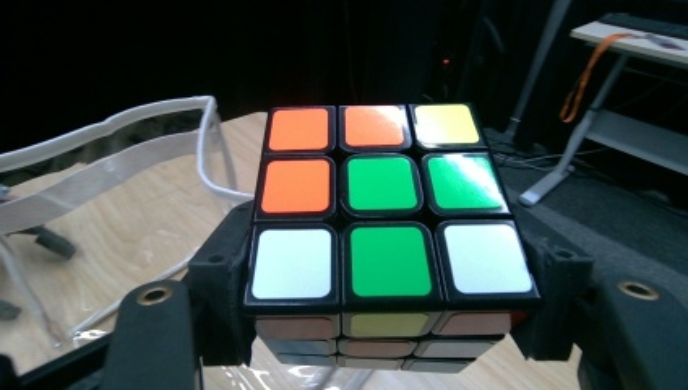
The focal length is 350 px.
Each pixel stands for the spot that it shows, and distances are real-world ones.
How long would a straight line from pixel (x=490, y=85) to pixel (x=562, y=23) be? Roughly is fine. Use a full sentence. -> The vector from pixel (x=490, y=85) to pixel (x=562, y=23) has a length of 463 millimetres.
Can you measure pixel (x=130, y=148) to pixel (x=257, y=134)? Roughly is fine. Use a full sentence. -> Going straight from pixel (x=130, y=148) to pixel (x=257, y=134) covers 386 millimetres.
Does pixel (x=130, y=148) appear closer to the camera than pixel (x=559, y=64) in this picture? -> Yes
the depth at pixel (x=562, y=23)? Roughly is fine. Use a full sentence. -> From the viewpoint of this photo, pixel (x=562, y=23) is 1653 millimetres away.
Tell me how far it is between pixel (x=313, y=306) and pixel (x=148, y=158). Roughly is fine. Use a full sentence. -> The estimated distance from pixel (x=148, y=158) to pixel (x=313, y=306) is 307 millimetres.
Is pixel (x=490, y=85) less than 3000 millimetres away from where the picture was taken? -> Yes
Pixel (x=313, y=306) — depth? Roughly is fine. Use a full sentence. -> From where the picture was taken, pixel (x=313, y=306) is about 65 millimetres away.
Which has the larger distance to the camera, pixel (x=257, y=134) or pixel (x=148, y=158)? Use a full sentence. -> Seen from the camera, of pixel (x=257, y=134) and pixel (x=148, y=158) the further one is pixel (x=257, y=134).
